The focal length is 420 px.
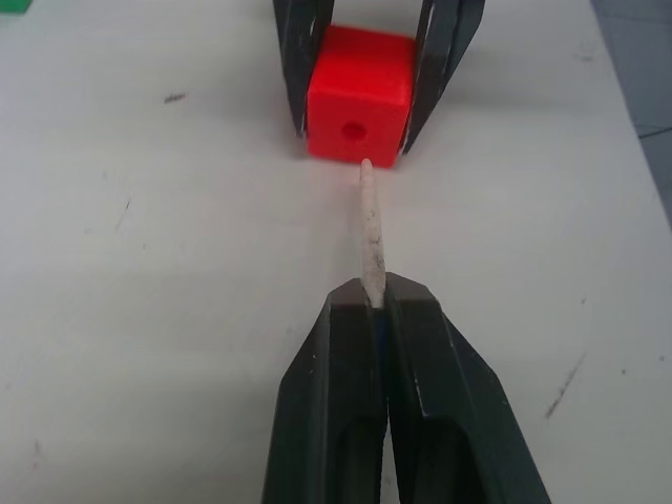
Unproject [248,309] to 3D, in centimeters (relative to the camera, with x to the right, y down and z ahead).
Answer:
(-2.5, 1.6, 11.9)

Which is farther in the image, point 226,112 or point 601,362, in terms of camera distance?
point 226,112

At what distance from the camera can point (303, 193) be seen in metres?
0.139

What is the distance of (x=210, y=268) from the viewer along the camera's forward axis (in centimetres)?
12.5

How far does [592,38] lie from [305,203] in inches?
6.01

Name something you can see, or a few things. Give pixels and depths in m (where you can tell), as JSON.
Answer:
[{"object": "red block", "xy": [355, 109], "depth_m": 0.122}, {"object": "lace", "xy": [371, 236]}]

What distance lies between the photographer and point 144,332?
116mm

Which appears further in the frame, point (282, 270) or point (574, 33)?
point (574, 33)

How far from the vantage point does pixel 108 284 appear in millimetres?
122

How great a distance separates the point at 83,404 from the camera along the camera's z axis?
0.350 ft

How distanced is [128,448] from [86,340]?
0.033m

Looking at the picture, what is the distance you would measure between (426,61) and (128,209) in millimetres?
105

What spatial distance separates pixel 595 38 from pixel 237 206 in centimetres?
17.3

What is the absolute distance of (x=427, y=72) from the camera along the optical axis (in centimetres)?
12.0

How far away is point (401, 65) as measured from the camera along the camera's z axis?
12.4cm

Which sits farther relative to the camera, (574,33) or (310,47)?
(574,33)

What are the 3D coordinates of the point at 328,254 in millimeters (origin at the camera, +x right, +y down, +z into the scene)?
(-3, 1, 128)

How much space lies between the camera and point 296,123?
13.4cm
